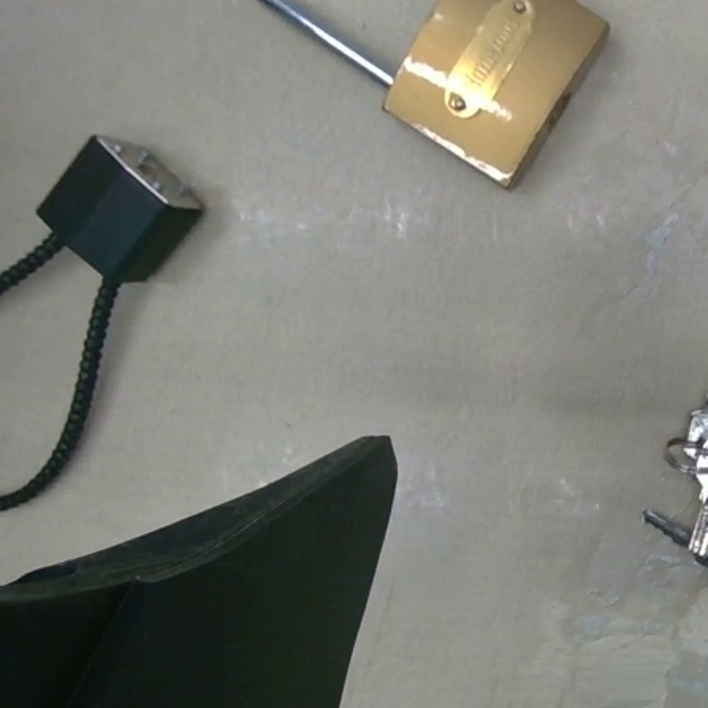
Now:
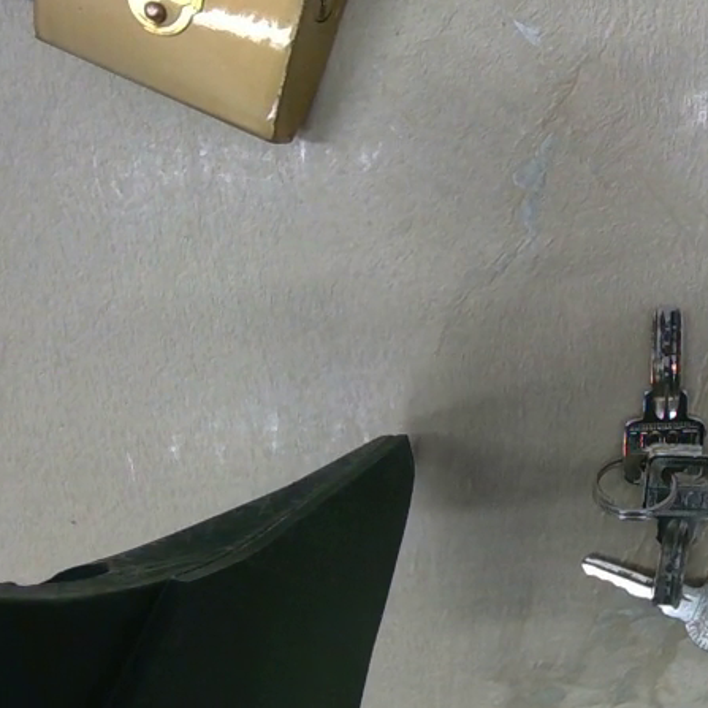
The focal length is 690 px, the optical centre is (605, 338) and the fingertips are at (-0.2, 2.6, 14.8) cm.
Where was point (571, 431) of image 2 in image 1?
[652, 414]
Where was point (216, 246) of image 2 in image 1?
[441, 249]
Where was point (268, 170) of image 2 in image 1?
[489, 206]
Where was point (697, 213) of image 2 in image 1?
out of view
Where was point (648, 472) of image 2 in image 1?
[701, 451]
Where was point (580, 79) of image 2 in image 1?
[698, 182]
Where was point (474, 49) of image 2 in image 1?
[636, 154]
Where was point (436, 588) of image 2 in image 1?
[532, 517]
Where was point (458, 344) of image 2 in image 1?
[587, 339]
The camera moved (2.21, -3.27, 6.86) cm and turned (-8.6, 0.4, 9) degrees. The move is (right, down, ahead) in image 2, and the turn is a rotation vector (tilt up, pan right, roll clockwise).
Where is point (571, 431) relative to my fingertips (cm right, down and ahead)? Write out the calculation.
Match in image 1: (652, 414)
Lens distortion: small
With the camera's turn undone = (652, 414) rotated by (8.6, -0.4, -9) degrees = (650, 303)
Shift in y = 303 − 431 = -128 px
Pixels from centre = 303 − 338 = -35 px
Depth = (focal length × move down − pixels from centre × move ahead) / shift = (690 × (-3.27) − (-35) × 6.86) / (-128) = (-2256.3 − (-240.1)) / (-128) = -2016.2 / (-128) = 15.8 cm
Right of the camera = (x − centre x) × depth / focal length = (571 − 605) × 15.8 / 690 = -0.8 cm
Down from the camera = (y − centre y) × depth / focal length = (431 − 338) × 15.8 / 690 = 2.1 cm
From the fingertips = (right, down, depth) − fingertips = (-0.8, 2.1, 15.8) − (-0.2, 2.6, 14.8) = (-0.6, -0.5, 1.0) cm
Would the fingertips close on that exact spot? maybe
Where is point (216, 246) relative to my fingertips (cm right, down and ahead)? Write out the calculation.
Match in image 1: (441, 249)
Lens distortion: small
With the camera's turn undone = (441, 249) rotated by (8.6, -0.4, -9) degrees = (411, 169)
Shift in x = 411 − 216 = 195 px
Pixels from centre = 411 − 605 = -194 px
Depth = (focal length × move right − pixels from centre × move ahead) / shift = (690 × 2.21 − (-194) × 6.86) / 195 = (1524.9 − (-1330.84)) / 195 = 2855.74 / 195 = 14.6 cm
Right of the camera = (x − centre x) × depth / focal length = (216 − 605) × 14.6 / 690 = -8.2 cm
Down from the camera = (y − centre y) × depth / focal length = (246 − 338) × 14.6 / 690 = -1.9 cm
From the fingertips = (right, down, depth) − fingertips = (-8.2, -1.9, 14.6) − (-0.2, 2.6, 14.8) = (-8.0, -4.5, -0.2) cm
Would the fingertips close on that exact spot? no
